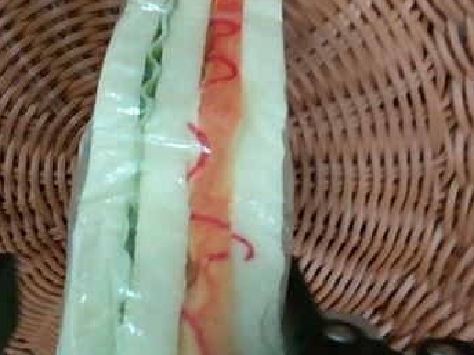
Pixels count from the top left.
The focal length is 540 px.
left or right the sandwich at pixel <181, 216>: Right.
